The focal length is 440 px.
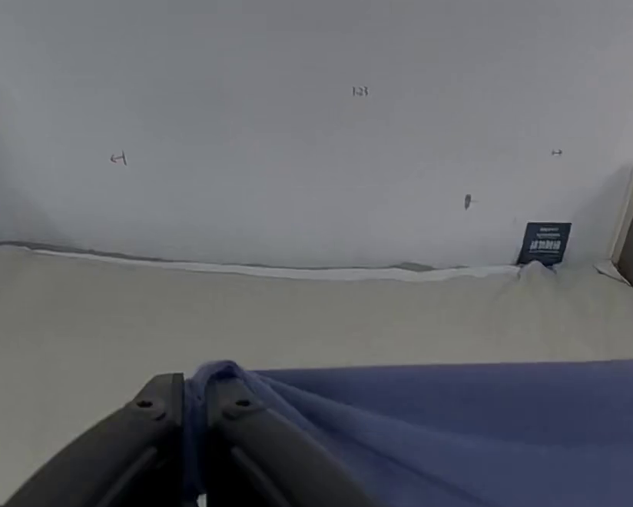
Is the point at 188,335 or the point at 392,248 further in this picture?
the point at 392,248

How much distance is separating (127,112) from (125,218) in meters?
0.316

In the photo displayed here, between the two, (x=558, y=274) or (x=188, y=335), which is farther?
(x=558, y=274)

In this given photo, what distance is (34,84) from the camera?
943mm

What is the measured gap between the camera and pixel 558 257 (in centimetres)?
133.0

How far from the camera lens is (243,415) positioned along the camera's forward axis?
0.296 feet

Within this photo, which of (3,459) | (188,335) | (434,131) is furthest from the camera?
(434,131)

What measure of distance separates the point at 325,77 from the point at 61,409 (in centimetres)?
92.6

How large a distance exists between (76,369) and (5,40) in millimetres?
907

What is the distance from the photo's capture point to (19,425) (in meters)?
0.602

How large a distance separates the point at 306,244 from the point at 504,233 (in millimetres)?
601

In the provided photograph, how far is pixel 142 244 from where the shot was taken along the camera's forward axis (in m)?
1.206

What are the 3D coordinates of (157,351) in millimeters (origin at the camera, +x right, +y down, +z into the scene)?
(-312, 205, 834)

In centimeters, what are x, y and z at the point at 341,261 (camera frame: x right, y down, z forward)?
(7.3, 2.3, 127.1)

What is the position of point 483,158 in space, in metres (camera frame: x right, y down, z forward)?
(0.468, -0.241, 1.148)

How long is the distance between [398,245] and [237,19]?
74.6 centimetres

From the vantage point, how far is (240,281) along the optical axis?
1074 mm

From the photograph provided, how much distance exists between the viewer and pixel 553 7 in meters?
0.952

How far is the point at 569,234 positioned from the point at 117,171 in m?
1.391

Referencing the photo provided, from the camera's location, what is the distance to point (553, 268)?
1262mm

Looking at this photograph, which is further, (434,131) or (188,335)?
(434,131)

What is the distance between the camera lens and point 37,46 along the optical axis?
0.892 metres

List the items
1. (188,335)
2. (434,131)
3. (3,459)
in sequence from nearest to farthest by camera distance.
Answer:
(3,459) < (188,335) < (434,131)
